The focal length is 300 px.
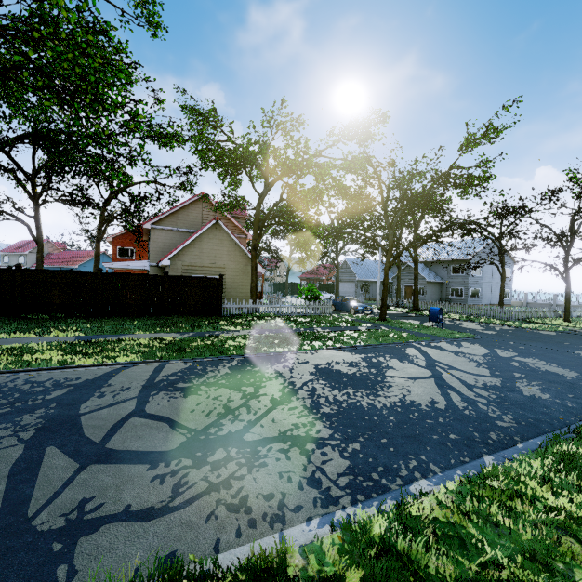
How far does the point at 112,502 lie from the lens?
123 inches

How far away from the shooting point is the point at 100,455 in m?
3.95

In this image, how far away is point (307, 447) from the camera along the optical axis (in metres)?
4.36

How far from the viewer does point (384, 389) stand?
276 inches

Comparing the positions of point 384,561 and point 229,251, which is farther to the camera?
point 229,251

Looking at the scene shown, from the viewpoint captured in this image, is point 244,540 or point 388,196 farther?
point 388,196

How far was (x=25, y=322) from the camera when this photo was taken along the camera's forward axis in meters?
12.7

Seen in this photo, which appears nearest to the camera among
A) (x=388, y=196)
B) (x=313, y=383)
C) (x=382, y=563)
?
(x=382, y=563)

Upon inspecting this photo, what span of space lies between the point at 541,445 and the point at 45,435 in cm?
764

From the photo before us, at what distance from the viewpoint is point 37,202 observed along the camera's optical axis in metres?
19.5

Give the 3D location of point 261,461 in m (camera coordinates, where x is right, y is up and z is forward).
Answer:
(-0.39, -2.29, 3.97)

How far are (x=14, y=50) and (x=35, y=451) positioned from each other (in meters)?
12.0

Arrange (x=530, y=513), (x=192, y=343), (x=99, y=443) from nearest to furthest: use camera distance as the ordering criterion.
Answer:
(x=530, y=513), (x=99, y=443), (x=192, y=343)

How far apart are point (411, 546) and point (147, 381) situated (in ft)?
19.9

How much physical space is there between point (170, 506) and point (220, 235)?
64.2 feet

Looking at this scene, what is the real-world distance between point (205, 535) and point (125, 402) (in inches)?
146

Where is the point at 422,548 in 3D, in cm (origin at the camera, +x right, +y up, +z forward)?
(114, -225, 259)

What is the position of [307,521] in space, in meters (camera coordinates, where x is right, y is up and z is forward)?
(0.17, -2.36, 3.04)

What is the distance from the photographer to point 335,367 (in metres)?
8.67

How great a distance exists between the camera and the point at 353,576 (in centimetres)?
235

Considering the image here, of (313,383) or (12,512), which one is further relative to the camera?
(313,383)

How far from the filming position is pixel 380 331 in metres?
15.3

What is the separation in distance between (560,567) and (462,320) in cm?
2460
